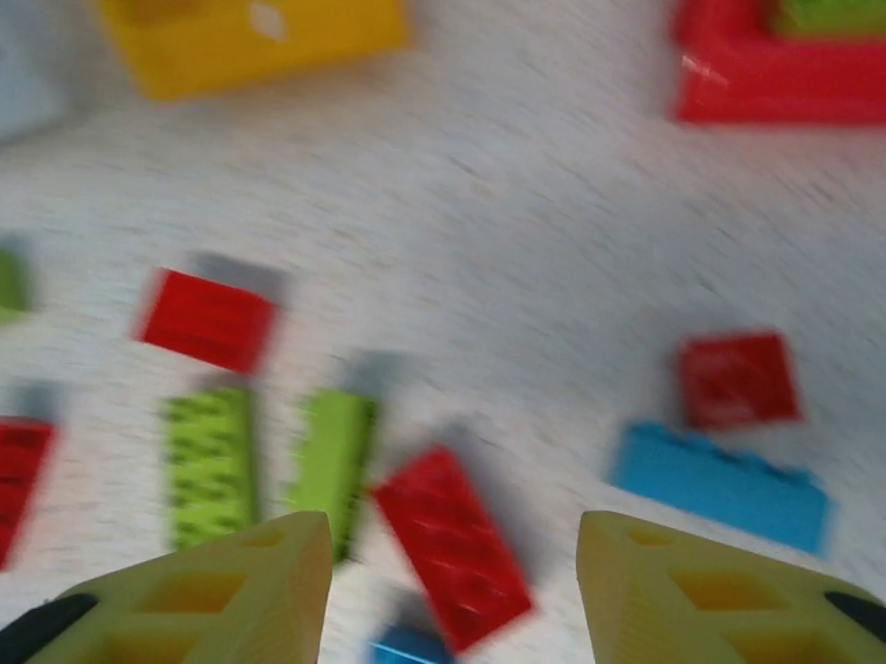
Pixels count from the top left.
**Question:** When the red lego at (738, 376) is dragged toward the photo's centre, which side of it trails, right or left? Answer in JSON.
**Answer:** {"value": "right"}

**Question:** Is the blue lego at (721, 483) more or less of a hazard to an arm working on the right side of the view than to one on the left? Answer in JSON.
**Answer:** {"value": "more"}

